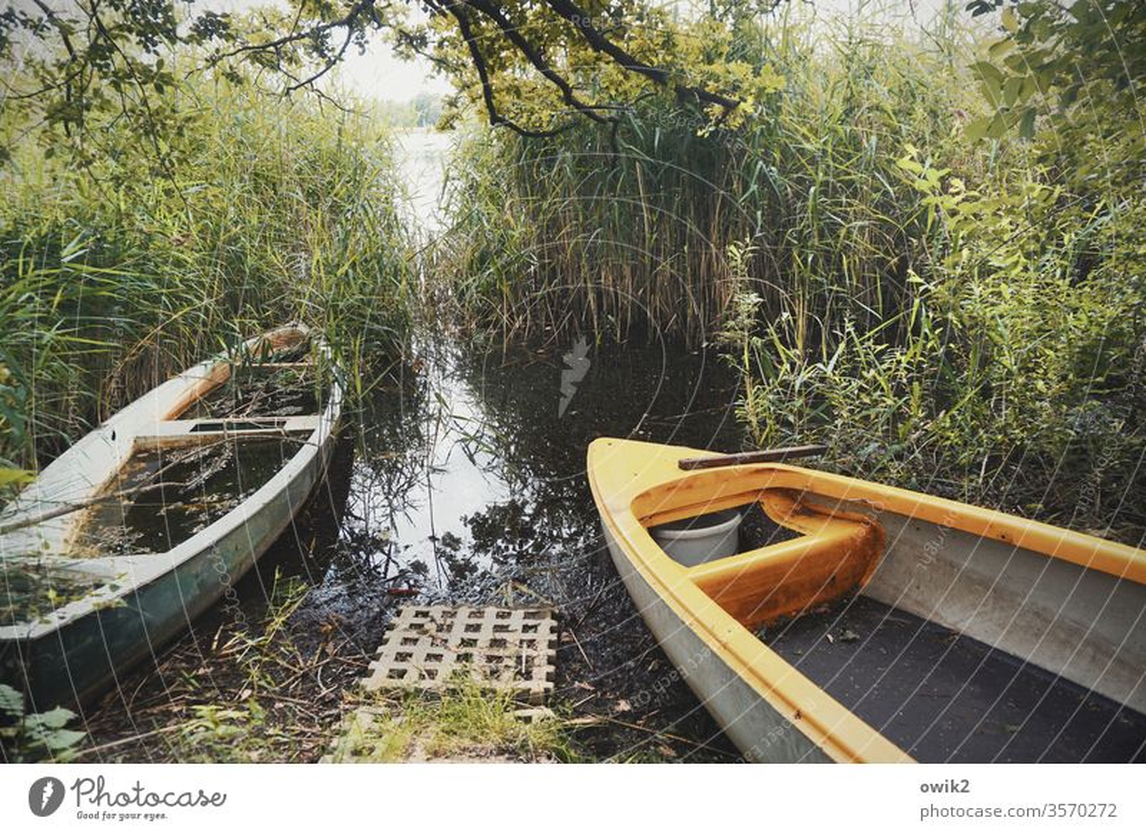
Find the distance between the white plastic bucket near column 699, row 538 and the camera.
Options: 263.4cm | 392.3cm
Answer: 263.4cm
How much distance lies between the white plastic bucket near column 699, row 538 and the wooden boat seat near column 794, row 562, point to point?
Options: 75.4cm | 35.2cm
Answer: 35.2cm
